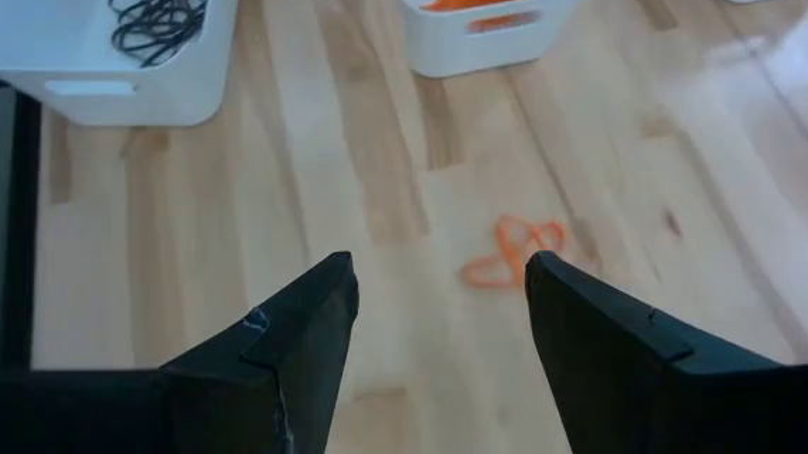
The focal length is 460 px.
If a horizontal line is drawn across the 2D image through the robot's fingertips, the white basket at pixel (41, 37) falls above it.
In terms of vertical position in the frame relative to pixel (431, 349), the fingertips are further up.
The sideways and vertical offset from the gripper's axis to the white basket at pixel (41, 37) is 28 cm left and 5 cm up.
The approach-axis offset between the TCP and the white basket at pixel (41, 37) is 26 cm.
